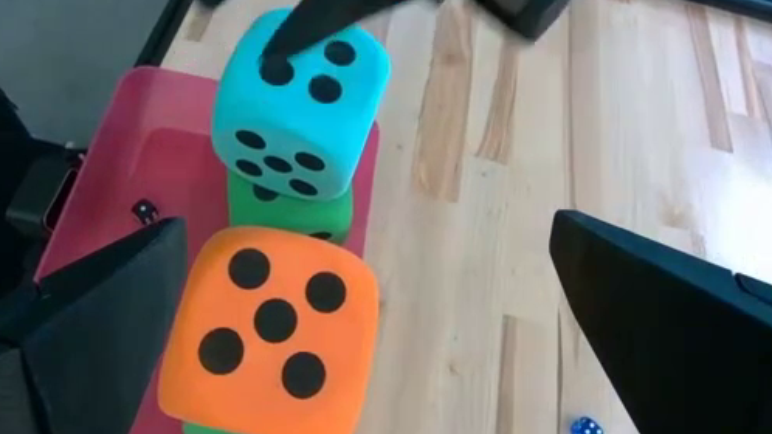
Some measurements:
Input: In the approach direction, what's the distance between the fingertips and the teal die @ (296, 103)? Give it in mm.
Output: 144mm forward.
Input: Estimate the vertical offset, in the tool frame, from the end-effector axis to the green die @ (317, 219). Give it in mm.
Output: You'd move 88mm down.
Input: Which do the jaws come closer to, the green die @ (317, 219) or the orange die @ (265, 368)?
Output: The orange die.
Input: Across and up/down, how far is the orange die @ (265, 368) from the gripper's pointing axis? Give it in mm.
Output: Move the gripper 36mm left and 85mm down.
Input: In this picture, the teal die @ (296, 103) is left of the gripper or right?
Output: It's left for the teal die @ (296, 103).
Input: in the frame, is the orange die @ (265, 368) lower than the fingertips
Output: Yes.
